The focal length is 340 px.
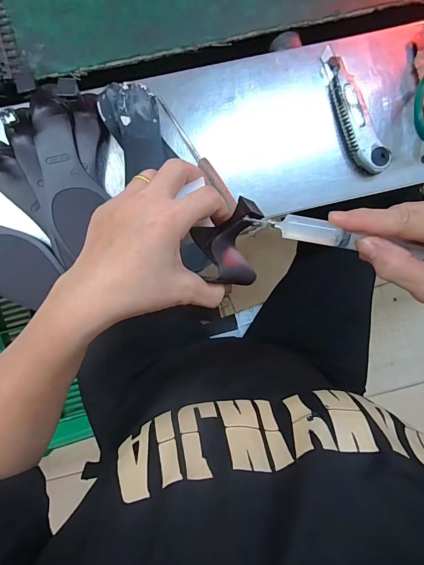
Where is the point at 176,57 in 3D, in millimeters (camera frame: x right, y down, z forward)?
(-46, -288, 434)

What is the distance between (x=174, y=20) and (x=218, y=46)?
0.06 meters

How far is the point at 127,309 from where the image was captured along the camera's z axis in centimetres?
22.4

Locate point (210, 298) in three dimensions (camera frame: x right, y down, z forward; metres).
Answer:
(-0.002, 0.012, 0.263)

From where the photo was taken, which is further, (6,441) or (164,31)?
(164,31)

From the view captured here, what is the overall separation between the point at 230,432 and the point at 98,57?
0.46 meters

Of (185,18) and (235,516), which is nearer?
(235,516)

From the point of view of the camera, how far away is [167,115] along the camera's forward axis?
412 millimetres

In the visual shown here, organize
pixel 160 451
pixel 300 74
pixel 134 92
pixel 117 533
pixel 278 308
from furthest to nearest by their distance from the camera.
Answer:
pixel 278 308, pixel 300 74, pixel 134 92, pixel 160 451, pixel 117 533

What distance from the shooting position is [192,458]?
22.3 cm

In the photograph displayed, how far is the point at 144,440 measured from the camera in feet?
0.80

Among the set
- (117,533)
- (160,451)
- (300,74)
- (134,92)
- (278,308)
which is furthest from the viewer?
(278,308)

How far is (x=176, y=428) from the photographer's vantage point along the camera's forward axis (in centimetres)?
24.3

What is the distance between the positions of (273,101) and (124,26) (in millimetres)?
213

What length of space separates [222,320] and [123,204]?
0.41 meters

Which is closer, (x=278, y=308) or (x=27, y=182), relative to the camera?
(x=27, y=182)

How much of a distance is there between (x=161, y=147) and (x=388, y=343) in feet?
4.03

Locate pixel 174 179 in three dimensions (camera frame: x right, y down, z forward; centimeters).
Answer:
(-2.8, -7.7, 25.3)

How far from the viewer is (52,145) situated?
38.7cm

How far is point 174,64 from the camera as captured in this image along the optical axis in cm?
42.6

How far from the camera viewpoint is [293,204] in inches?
17.20

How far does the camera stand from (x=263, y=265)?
118.7 cm
